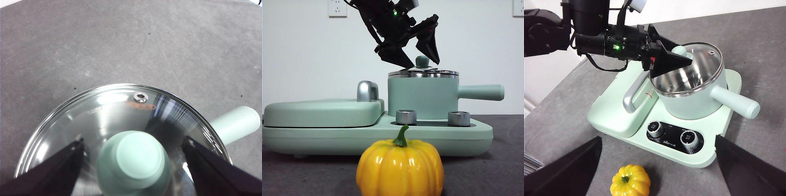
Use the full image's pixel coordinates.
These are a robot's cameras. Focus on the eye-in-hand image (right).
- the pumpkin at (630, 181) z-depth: 14.4 in.
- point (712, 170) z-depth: 14.5 in.
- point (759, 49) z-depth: 21.3 in.
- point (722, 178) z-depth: 13.9 in.
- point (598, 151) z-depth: 4.6 in.
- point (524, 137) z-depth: 27.9 in.
